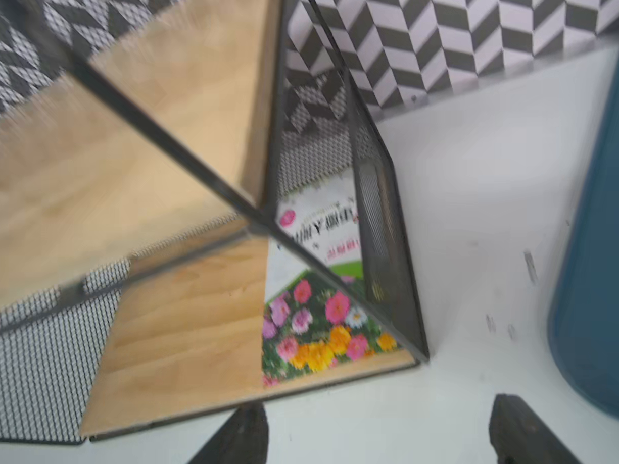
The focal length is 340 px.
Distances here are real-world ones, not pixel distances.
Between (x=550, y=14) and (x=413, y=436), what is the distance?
307 mm

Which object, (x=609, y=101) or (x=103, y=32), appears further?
(x=103, y=32)

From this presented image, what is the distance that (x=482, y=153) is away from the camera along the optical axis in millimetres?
262

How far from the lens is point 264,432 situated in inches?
4.43

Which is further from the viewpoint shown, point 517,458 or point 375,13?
point 375,13

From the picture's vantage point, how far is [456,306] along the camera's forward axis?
0.704 feet

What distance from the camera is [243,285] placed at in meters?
0.284

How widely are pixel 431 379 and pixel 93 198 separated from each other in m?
0.191

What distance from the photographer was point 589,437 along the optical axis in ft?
0.516

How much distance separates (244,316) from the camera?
269 mm

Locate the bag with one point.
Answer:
(319, 320)

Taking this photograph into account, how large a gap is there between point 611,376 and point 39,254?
249mm

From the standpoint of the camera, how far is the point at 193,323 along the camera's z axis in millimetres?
293

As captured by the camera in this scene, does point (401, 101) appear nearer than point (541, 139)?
No

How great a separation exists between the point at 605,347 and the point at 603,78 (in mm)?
208

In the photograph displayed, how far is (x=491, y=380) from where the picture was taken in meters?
0.188

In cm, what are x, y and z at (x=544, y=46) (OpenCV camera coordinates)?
(20.2, -14.8, 26.2)

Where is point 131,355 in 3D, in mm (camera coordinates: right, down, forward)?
(-148, 96, 311)
